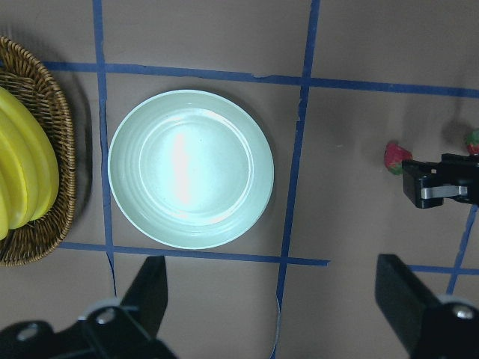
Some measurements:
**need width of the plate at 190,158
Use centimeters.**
Around 20 centimeters across.

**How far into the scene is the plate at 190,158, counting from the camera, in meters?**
It's about 0.43 meters away.

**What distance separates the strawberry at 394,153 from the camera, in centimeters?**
Somewhere near 41 centimeters.

